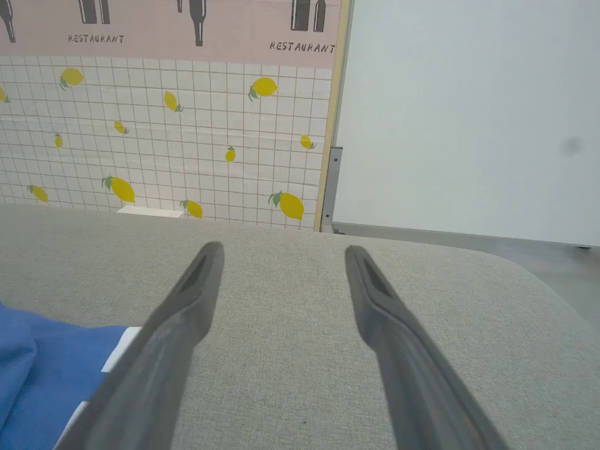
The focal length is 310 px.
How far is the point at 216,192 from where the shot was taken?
101.3cm

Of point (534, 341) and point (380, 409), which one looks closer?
point (380, 409)

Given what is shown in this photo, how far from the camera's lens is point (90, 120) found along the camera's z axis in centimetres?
92.4

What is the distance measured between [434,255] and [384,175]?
665mm

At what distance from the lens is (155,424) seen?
60 millimetres

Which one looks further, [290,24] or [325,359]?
[290,24]

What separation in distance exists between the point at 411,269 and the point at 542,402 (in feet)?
0.648

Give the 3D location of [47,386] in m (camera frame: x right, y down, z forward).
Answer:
(-0.176, 0.113, 0.198)

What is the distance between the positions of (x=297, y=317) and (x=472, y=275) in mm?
274

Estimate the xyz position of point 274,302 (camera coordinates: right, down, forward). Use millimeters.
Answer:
(-27, 85, 337)

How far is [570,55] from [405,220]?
0.672m

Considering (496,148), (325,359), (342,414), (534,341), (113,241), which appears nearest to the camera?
(342,414)

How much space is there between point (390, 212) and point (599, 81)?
2.337ft

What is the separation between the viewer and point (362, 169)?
3.624 feet

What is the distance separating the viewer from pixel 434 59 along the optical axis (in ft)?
3.106

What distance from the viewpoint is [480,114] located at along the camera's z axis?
3.325 feet

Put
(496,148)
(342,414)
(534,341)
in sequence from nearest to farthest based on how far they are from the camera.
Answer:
(342,414)
(534,341)
(496,148)

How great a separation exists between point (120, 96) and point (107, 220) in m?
0.606

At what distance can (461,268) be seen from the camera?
0.463 meters

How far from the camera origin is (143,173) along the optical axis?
39.27 inches

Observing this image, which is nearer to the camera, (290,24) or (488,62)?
(290,24)

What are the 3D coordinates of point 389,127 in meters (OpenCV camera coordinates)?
(0.293, -0.321, 1.040)

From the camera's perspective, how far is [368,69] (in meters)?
0.964
